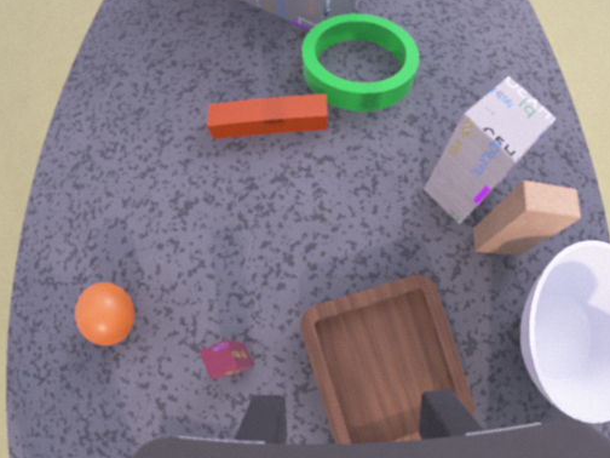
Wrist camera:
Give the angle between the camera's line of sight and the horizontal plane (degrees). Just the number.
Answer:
71
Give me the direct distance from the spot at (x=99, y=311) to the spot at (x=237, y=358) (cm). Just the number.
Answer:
9.6
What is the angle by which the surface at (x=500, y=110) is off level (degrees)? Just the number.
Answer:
0
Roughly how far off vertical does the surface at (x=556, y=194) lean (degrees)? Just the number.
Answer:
90
